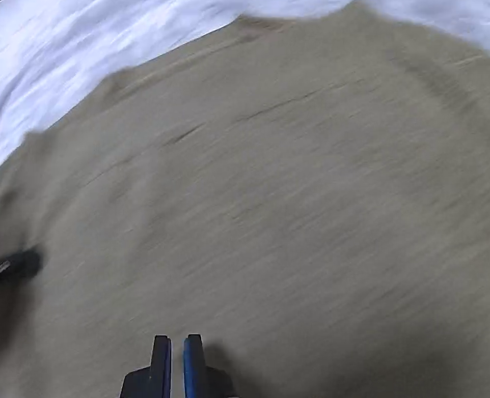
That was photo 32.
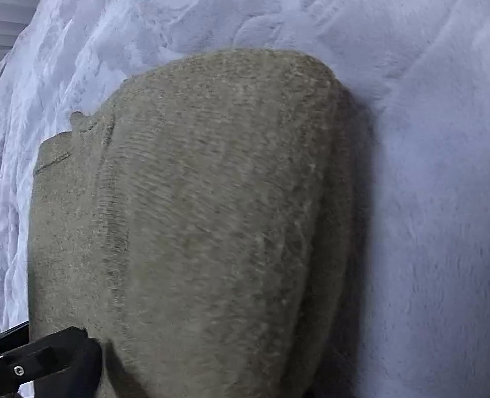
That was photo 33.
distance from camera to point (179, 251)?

approximately 8cm

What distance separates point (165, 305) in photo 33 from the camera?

approximately 8cm

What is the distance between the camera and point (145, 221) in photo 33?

approximately 9cm

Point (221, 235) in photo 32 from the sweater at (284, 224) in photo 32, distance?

approximately 3cm

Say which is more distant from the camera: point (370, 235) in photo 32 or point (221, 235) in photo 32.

point (221, 235) in photo 32

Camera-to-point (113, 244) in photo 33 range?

approximately 10cm

